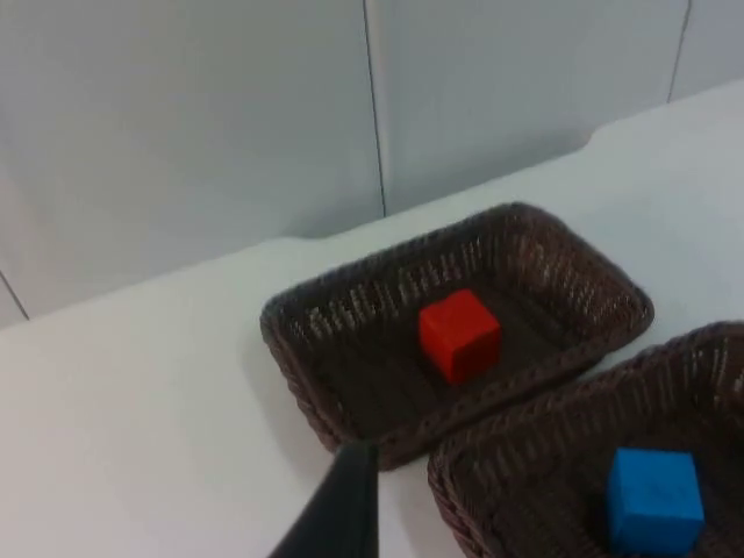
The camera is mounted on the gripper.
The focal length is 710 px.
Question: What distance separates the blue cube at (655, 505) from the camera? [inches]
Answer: About 18.1in

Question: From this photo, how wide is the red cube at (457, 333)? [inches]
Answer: About 2.5in

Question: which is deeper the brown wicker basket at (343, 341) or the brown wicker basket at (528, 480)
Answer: The brown wicker basket at (343, 341)

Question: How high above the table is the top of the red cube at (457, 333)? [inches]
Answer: About 2.8in

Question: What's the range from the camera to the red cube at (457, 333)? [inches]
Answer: About 22.6in

